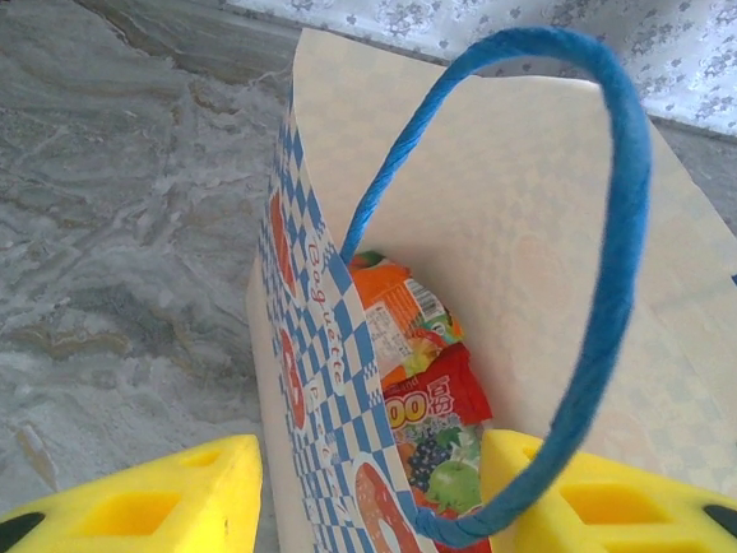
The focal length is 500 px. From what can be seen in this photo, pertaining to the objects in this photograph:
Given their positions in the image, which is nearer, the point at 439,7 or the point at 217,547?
the point at 217,547

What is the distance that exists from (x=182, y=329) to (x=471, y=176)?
25.4cm

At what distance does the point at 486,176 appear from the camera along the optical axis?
301 millimetres

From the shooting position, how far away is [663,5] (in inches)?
21.73

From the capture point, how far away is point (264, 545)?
0.363 meters

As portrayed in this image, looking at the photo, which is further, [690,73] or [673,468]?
[690,73]

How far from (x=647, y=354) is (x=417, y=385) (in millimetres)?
162

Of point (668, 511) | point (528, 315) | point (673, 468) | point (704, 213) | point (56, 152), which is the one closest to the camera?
point (668, 511)

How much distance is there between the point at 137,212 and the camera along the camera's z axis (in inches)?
16.62

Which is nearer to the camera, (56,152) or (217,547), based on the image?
(217,547)

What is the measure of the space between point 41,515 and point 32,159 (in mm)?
442

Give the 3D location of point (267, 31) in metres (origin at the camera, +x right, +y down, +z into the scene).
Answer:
(-0.112, -0.270, 0.543)

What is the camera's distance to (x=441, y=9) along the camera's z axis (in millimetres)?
555

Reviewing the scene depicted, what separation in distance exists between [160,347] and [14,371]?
0.323ft

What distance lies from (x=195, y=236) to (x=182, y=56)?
0.201m

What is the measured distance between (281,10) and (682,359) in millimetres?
522

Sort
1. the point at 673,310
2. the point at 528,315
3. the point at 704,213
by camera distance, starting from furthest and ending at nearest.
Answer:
the point at 528,315
the point at 673,310
the point at 704,213

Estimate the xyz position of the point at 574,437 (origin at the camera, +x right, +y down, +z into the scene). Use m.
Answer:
(0.024, 0.019, 0.058)

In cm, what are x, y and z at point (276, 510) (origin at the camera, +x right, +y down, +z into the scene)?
(-6.8, 17.2, 36.6)

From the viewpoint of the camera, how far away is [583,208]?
0.268 metres

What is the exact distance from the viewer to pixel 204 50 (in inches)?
19.94

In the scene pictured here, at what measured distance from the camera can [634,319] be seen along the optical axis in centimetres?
26.9

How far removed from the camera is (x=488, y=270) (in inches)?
14.11
